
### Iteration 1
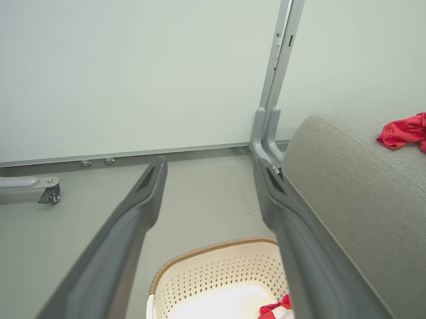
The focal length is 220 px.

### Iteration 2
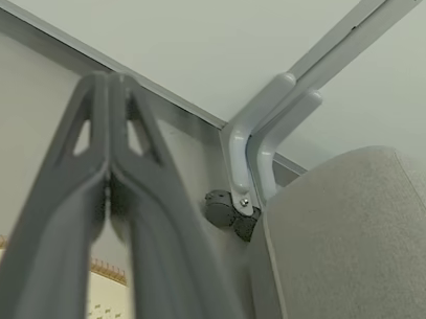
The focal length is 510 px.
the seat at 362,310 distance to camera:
66 centimetres.
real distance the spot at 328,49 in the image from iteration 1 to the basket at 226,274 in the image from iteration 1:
85 centimetres.
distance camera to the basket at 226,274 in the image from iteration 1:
51 centimetres.
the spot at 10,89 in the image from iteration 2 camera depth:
83 centimetres.
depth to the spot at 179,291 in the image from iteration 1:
46 centimetres.
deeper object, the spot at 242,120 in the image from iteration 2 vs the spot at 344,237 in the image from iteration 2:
The spot at 242,120 in the image from iteration 2.
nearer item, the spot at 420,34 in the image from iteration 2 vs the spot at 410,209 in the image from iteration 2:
The spot at 410,209 in the image from iteration 2.
